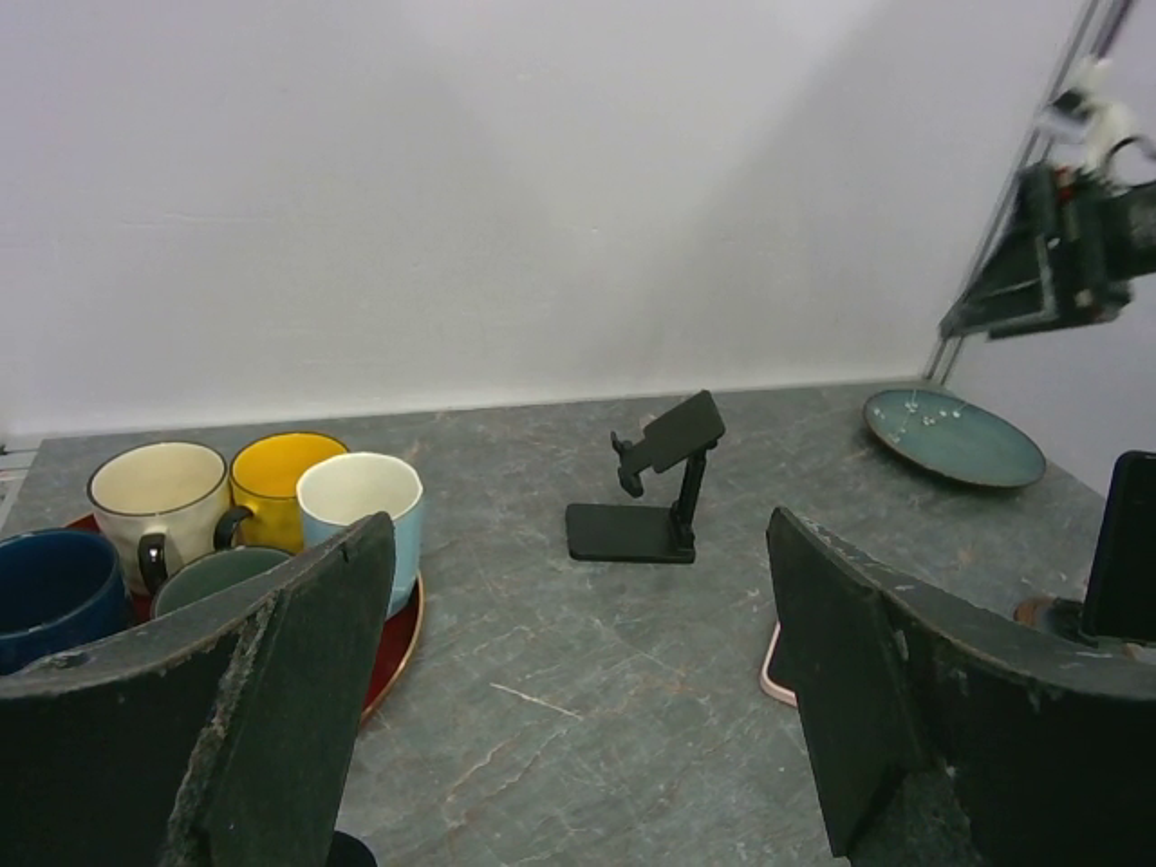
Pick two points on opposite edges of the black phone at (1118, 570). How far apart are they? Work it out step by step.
Real span ≈ 13.9 cm
Edges: (1118, 461), (1118, 638)
Apparent span = 638 - 461 = 177 px
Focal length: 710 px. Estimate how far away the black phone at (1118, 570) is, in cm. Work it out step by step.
Distance from the camera = focal length × real span / apparent span = 710 × 13.9 / 177 = 55.8 cm
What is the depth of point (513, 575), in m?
0.595
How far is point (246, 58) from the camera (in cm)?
58.8
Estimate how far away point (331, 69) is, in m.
0.612
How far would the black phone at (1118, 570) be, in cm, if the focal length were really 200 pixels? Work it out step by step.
Distance from the camera = focal length × real span / apparent span = 200 × 13.9 / 177 = 15.7 cm
